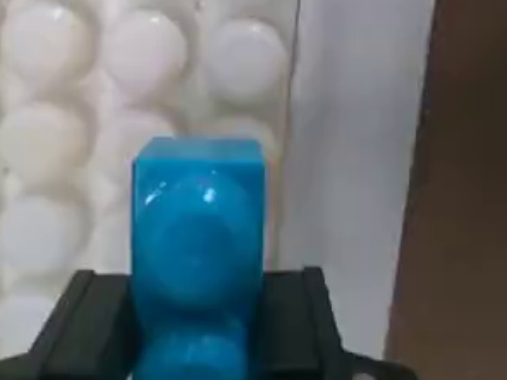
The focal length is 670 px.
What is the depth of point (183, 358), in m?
0.123
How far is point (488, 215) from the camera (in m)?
0.243
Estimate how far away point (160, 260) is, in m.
0.125
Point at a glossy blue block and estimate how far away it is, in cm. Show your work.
Location: (198, 188)
Opposite edges: (140, 318), (250, 318)
Span in pixels = 250 − 140 = 110 px
Real span ≈ 2.2 cm
Distance = focal length × real span / span in pixels = 670 × 2.2 / 110 = 13.4 cm
